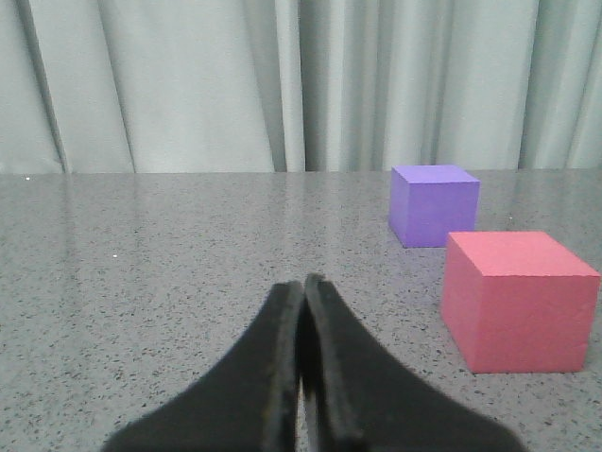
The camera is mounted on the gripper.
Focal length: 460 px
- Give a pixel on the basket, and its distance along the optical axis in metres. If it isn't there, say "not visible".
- not visible
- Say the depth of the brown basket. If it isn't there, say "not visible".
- not visible
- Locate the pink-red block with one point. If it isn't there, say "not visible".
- (516, 299)
